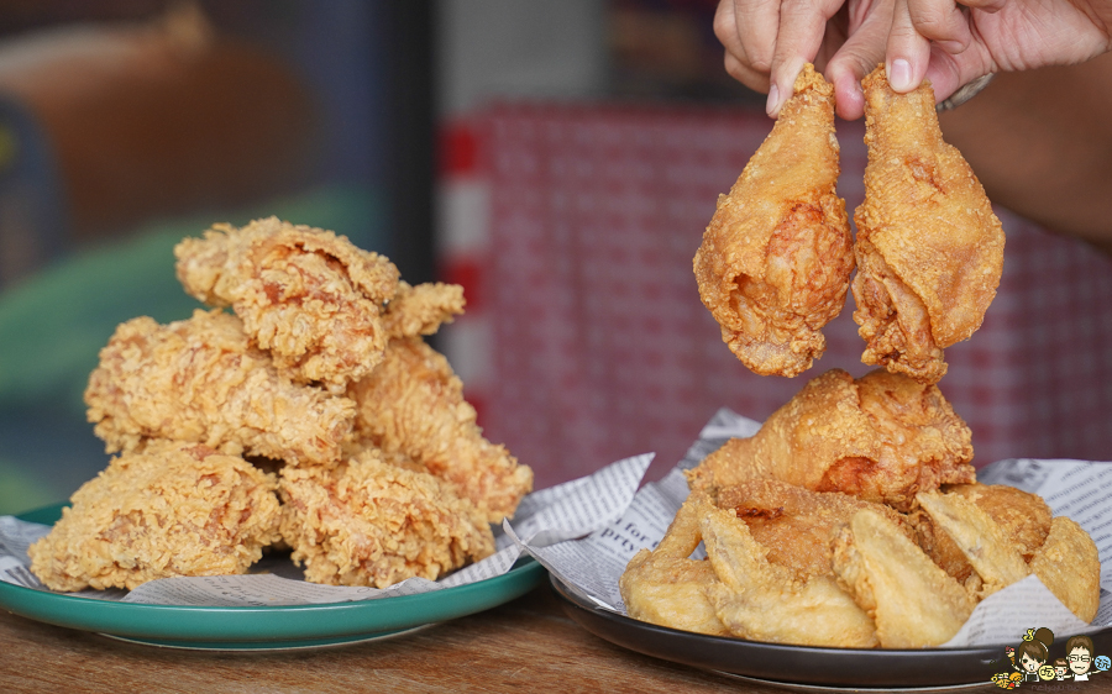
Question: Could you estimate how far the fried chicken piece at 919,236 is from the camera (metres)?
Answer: 0.687 m

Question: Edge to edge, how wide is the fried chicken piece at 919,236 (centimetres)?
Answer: 5.8 cm

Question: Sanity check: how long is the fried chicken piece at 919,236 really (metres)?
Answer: 0.127 m

